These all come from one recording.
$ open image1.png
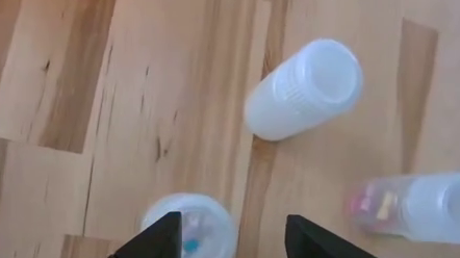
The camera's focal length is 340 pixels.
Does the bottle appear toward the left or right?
right

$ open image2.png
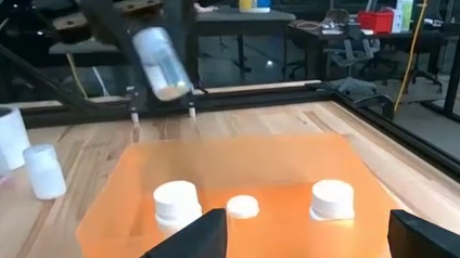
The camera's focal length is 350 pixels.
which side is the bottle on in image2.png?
left

